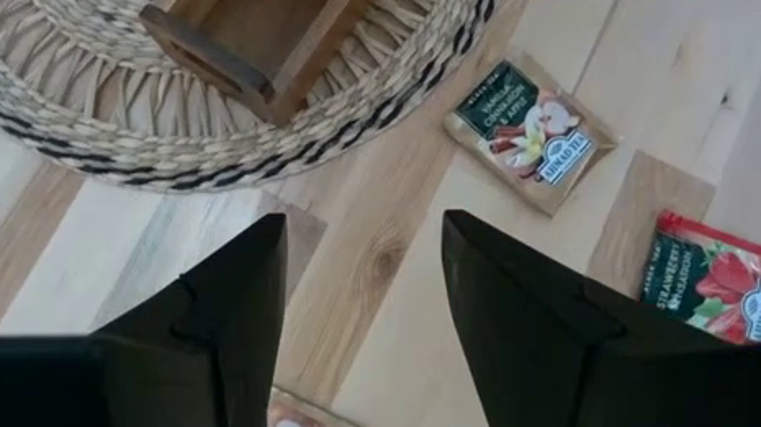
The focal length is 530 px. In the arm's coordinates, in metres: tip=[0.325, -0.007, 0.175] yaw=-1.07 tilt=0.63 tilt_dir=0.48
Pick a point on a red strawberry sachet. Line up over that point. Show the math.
Red strawberry sachet: pixel (720, 280)
Going straight down, the gripper lands at: (334, 275)
Error right in the image: about 0.200 m
Error up in the image: about -0.005 m
Image right, in the arm's axes = (cos(yaw), sin(yaw)) = (cos(-1.07), sin(-1.07)) = (0.480, -0.877)
Image up, in the arm's axes = (-sin(yaw), cos(yaw)) = (0.877, 0.480)
Move = error right * image right + error up * image up = 0.200 * (0.480, -0.877) + (-0.005) * (0.877, 0.480) = (0.092, -0.178) m
Goal = tip + move = (0.325, -0.007) + (0.092, -0.178) = (0.417, -0.185) m
Distance to move = sqrt(0.092^2 + (-0.178)^2) = 0.200 m
Lined up before the move (within 0.02 m)? 0.200 >= 0.02, so no
